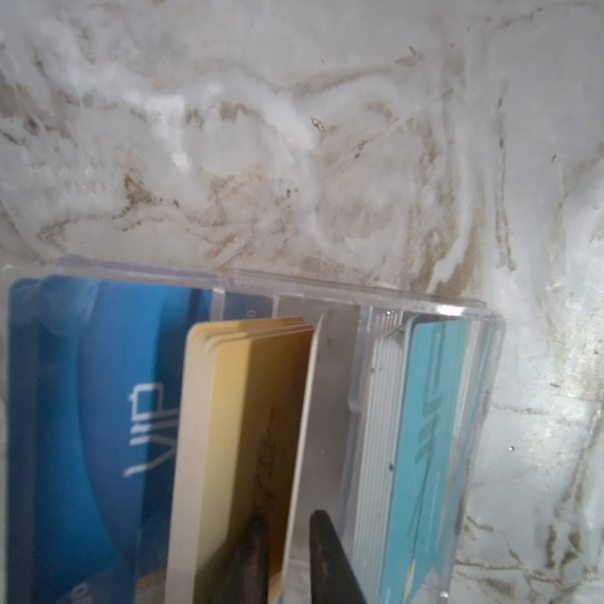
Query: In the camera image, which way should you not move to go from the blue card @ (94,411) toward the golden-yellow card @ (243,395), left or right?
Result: left
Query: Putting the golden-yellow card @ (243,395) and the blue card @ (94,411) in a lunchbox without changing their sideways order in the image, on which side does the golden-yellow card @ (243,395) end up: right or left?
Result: right
